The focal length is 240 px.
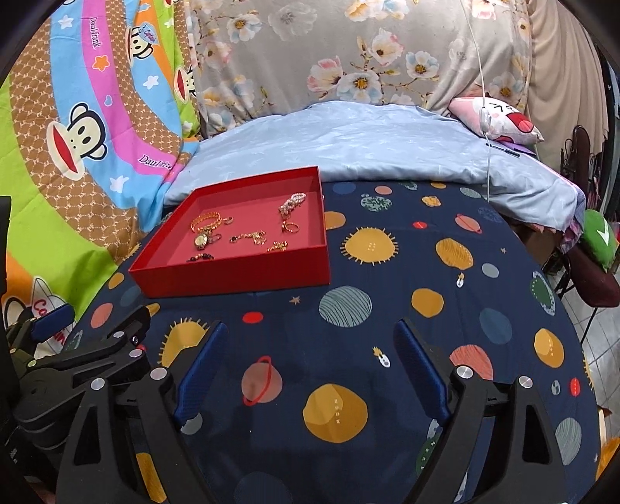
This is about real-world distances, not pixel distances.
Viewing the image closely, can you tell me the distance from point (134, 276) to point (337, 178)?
14.79 inches

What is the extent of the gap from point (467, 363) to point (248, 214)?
0.371 meters

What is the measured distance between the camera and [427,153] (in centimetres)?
48.3

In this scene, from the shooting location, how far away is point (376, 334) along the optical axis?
0.195m

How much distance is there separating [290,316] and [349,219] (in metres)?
0.181

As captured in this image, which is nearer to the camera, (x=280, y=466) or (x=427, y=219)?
(x=280, y=466)

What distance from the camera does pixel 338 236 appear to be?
0.309 m

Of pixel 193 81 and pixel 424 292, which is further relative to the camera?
pixel 193 81

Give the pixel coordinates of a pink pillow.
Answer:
[500,116]

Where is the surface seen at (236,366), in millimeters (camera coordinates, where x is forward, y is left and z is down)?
(185, 64, 90)

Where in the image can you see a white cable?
(484, 97)

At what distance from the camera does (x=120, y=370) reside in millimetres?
74

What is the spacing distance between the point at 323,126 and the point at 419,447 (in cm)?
92.2

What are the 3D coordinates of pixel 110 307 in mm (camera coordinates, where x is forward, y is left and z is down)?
(256, 295, 68)

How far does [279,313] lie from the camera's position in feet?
0.740

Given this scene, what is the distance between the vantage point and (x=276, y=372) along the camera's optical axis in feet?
0.588

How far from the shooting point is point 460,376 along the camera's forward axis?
0.065 metres

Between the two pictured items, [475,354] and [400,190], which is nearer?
[475,354]

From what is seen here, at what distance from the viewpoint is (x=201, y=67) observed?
31.64 inches
